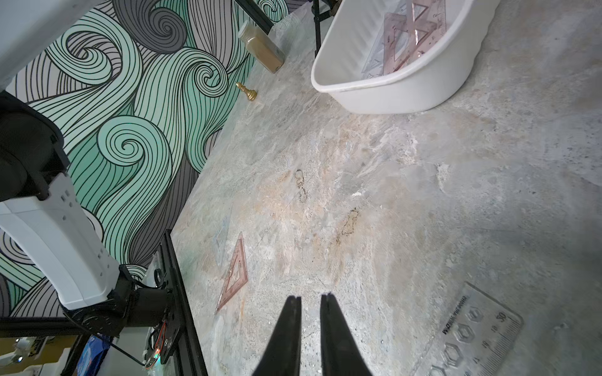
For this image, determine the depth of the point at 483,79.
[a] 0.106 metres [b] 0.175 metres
[b]
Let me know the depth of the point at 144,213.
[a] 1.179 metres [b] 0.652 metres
[b]
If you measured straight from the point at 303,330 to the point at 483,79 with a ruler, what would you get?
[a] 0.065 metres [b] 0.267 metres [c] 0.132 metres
[b]
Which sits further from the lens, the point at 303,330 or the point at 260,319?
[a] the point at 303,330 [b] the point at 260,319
[b]
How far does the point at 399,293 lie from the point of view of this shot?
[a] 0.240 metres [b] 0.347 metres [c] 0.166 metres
[c]
